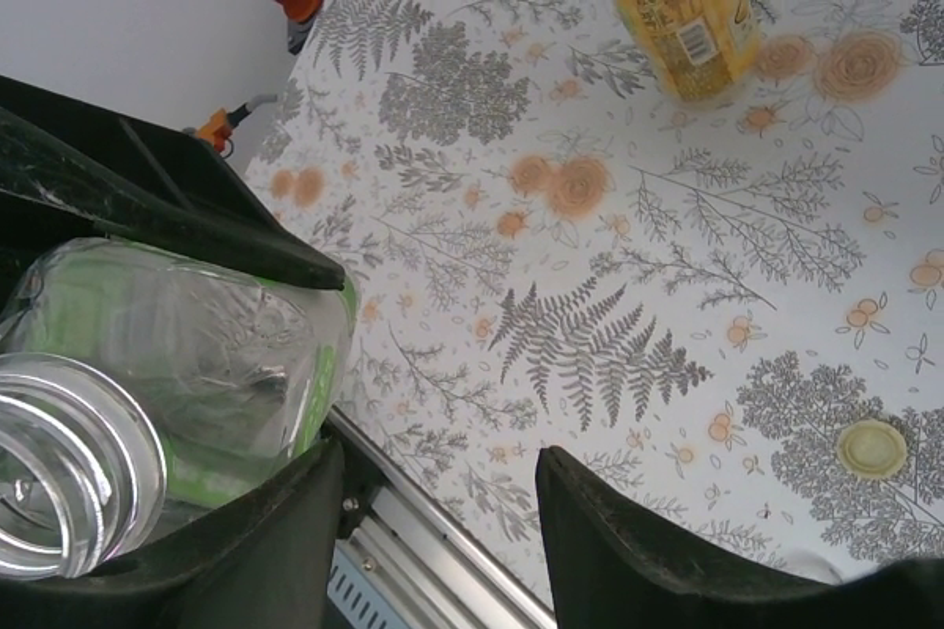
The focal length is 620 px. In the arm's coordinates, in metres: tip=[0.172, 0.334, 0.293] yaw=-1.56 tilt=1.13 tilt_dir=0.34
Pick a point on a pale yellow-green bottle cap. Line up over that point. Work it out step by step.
Pale yellow-green bottle cap: pixel (872, 447)
Going straight down, the gripper lands at: (705, 467)
Offset right in the picture ≈ 0.086 m
Offset up in the picture ≈ 0.010 m
Picture right, in the arm's axes = (cos(yaw), sin(yaw)) = (cos(-1.56), sin(-1.56)) = (0.011, -1.000)
Picture up, in the arm's axes = (-sin(yaw), cos(yaw)) = (1.000, 0.011)
Move = offset right × picture right + offset up × picture up = 0.086 × (0.011, -1.000) + 0.010 × (1.000, 0.011) = (0.011, -0.086) m
Target = tip + move = (0.172, 0.334) + (0.011, -0.086) = (0.183, 0.248) m
Distance to move = √(0.011² + (-0.086)²) = 0.087 m
Already lined up (within 0.02 m)? 0.087 ≥ 0.02, so no
